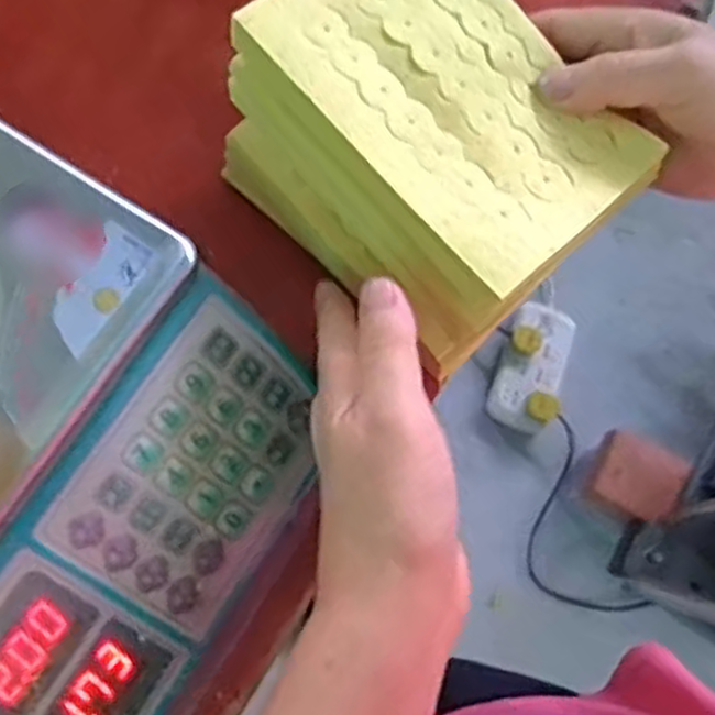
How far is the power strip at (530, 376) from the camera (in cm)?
135.6
